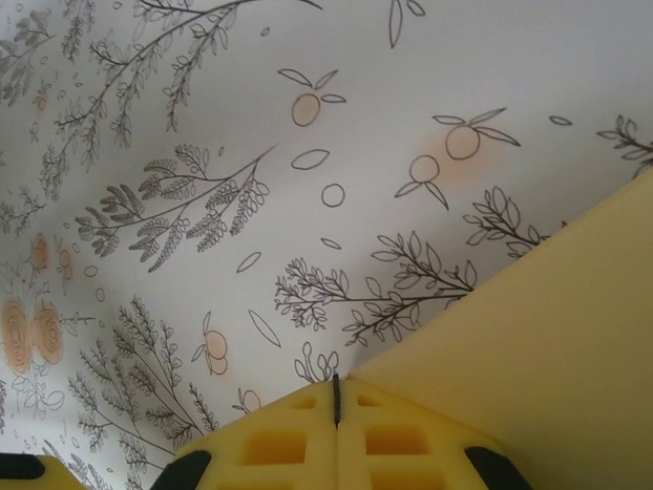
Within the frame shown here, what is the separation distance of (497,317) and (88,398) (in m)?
0.17

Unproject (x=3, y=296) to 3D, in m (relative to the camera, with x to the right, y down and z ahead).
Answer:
(-0.177, 0.028, 0.224)

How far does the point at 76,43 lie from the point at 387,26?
0.14 meters

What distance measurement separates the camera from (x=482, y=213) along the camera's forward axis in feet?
0.26

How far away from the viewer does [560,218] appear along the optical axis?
71mm

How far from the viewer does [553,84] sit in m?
0.07

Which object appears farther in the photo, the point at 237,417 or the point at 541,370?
the point at 237,417

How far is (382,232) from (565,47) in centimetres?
4.7

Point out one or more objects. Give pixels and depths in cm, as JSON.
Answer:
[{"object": "paper", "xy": [560, 329], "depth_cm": 6.7}]

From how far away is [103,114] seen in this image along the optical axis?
0.15 metres

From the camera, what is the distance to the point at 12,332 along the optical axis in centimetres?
22.0

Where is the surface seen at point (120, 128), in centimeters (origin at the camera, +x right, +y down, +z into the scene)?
(-7.5, -4.2, 14.9)

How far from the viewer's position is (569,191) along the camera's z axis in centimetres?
6.9

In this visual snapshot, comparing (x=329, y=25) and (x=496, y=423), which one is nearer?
(x=496, y=423)

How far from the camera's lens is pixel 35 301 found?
0.657 ft

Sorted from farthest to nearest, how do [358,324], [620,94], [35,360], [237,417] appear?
[35,360]
[237,417]
[358,324]
[620,94]

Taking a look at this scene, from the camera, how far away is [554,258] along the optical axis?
6.8 centimetres

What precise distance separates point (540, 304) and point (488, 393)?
19 mm
